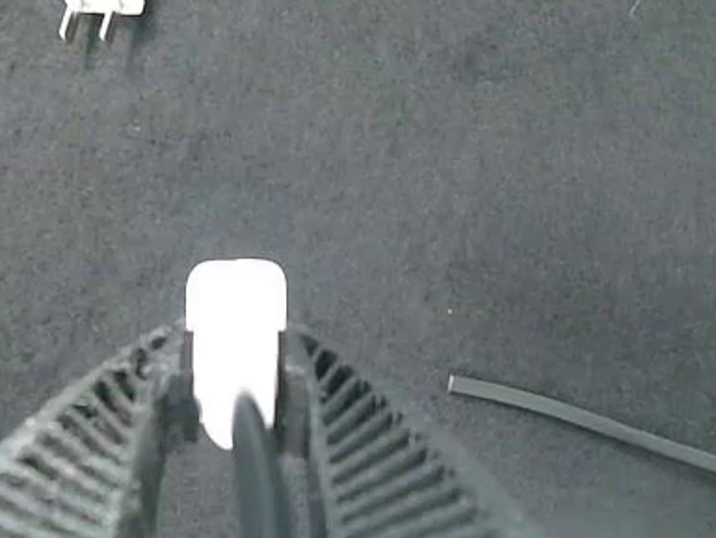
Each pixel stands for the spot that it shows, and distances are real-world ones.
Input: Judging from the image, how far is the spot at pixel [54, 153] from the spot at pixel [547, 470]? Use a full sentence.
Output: The distance from the spot at pixel [54, 153] to the spot at pixel [547, 470] is 0.162 meters.
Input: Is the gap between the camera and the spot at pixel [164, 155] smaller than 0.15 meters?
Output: no
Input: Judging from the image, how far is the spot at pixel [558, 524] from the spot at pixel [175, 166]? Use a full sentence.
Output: distance from the spot at pixel [558, 524] to the spot at pixel [175, 166] is roughly 0.143 meters
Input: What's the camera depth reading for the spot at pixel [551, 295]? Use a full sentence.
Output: The camera is separated from the spot at pixel [551, 295] by 0.237 meters.
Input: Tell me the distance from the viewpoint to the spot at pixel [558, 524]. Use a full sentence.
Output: Measured from the camera, the spot at pixel [558, 524] is 0.238 meters away.
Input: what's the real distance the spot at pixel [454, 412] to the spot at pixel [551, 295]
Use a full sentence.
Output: The direct distance between the spot at pixel [454, 412] and the spot at pixel [551, 295] works out to 0.041 meters.
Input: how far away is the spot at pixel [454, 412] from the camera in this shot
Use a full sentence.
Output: The spot at pixel [454, 412] is at a depth of 0.238 meters.
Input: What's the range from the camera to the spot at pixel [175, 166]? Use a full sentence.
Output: The estimated depth of the spot at pixel [175, 166] from the camera is 0.236 meters.
